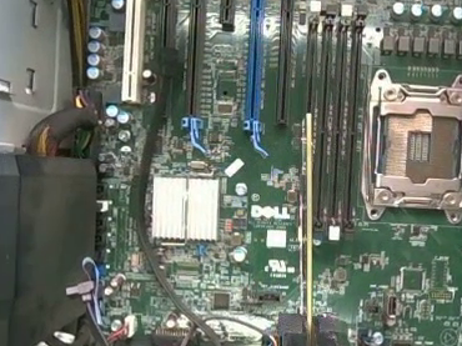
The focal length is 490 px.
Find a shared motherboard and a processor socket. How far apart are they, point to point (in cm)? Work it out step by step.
Shared motherboard: pixel (412, 45), depth ≈ 33.8 cm
Processor socket: pixel (417, 139), depth ≈ 34.0 cm
Offset in the image plane ≈ 6.5 cm
Depth offset = 34.0 - 33.8 = 0.2 cm
Total distance = √(offset in the image plane² + depth offset²) = √(6.5² + 0.2²) = 6.5 cm
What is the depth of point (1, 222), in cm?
22.0
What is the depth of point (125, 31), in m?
0.334
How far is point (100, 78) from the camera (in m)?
0.337
